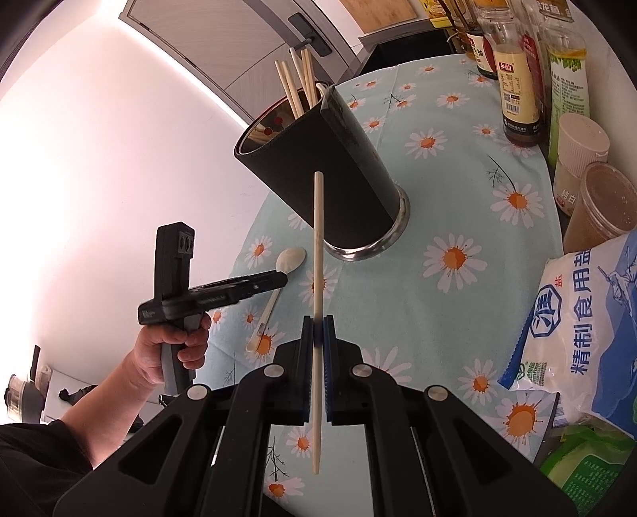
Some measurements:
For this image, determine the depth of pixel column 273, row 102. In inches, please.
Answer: 48.8 inches
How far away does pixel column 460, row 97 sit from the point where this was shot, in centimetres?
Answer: 28.3 centimetres
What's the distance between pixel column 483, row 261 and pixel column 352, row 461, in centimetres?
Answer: 21.6 centimetres
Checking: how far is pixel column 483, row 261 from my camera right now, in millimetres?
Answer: 183 millimetres
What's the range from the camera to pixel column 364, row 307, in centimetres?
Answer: 23.7 centimetres
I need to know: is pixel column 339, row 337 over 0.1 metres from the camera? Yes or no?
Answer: yes
